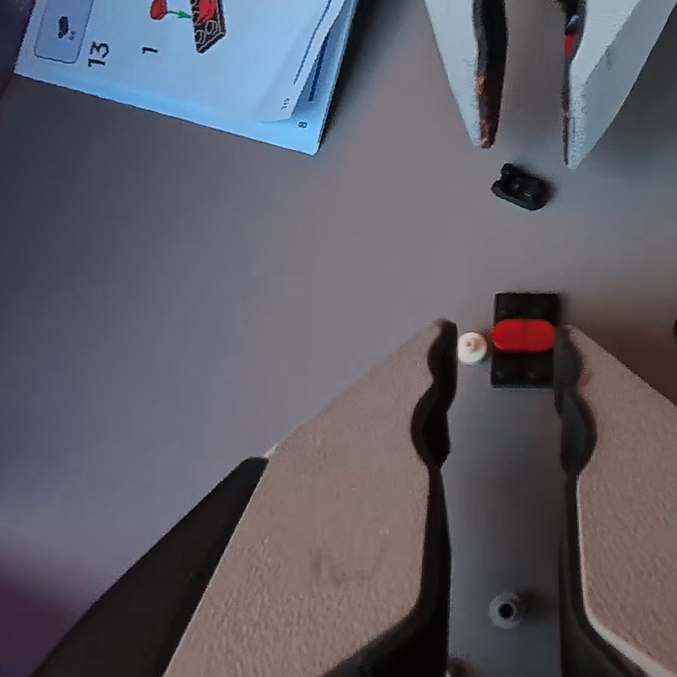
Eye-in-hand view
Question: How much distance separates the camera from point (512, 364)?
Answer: About 0.157 meters

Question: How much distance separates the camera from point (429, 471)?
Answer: About 0.093 meters

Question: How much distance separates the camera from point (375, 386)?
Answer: About 0.111 meters

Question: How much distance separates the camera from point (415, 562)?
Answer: About 0.077 meters

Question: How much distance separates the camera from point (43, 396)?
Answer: About 0.204 meters

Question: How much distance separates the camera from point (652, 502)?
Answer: About 0.078 meters

